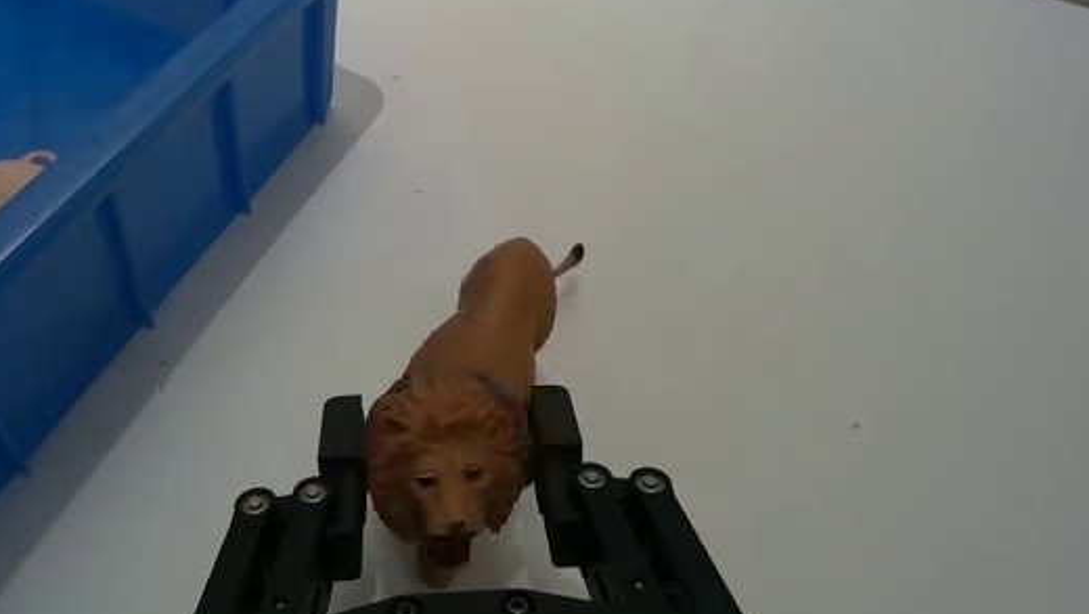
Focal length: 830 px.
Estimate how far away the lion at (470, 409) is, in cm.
16.0
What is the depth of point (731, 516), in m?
0.205
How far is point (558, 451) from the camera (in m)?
0.155
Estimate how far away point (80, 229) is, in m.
0.175
